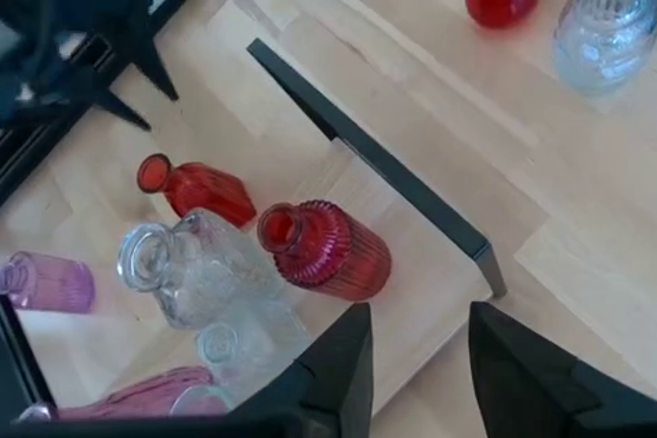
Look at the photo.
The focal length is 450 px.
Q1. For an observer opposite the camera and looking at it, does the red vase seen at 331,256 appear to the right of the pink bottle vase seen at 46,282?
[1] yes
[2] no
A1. [2] no

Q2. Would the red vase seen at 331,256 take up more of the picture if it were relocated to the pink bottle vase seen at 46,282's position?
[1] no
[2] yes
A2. [1] no

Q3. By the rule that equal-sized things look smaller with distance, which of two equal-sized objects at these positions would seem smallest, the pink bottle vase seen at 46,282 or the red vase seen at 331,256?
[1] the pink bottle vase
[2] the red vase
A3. [1] the pink bottle vase

